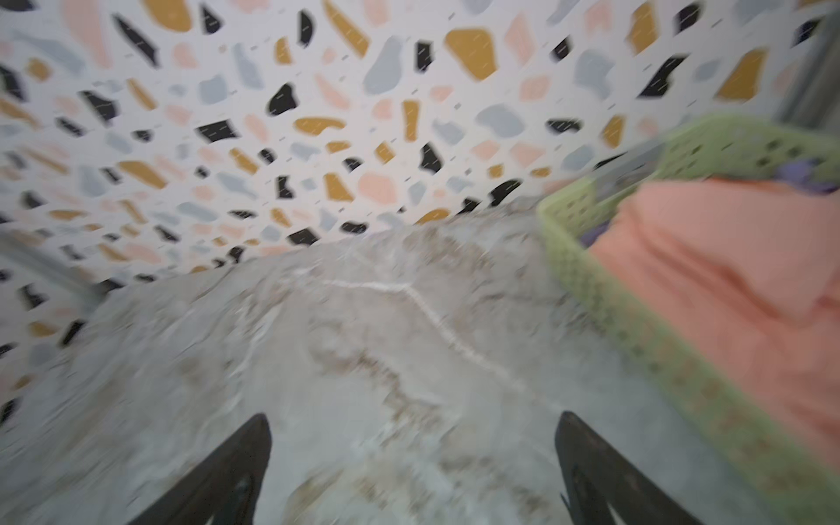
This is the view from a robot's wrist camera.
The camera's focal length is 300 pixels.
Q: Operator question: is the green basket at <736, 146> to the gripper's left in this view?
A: no
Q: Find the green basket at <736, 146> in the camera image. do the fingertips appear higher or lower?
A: lower
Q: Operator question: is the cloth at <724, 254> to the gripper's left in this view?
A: no
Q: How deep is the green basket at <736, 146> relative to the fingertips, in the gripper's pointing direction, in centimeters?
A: approximately 23.3 cm
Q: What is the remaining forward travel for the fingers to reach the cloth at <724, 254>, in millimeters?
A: approximately 117 mm
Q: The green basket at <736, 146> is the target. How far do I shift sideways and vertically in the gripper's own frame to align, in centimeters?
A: right 31.2 cm; up 5.1 cm
